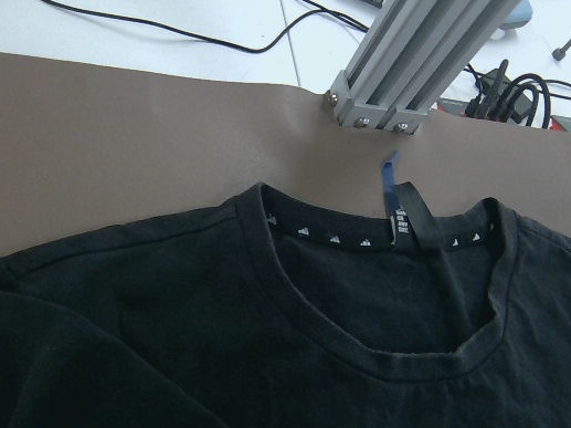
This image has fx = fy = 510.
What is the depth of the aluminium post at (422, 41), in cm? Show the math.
Actual size: about 6.5 cm
Endpoints: (382, 8), (459, 71)
Size in the image = sqrt((459 - 382)^2 + (71 - 8)^2) = 99 px
Distance = focal length * actual size / size in the image = 510 * 6.5 / 99 = 33.5 cm
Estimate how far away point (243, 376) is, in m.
0.256
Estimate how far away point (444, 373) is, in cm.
29.3
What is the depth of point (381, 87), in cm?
33.7
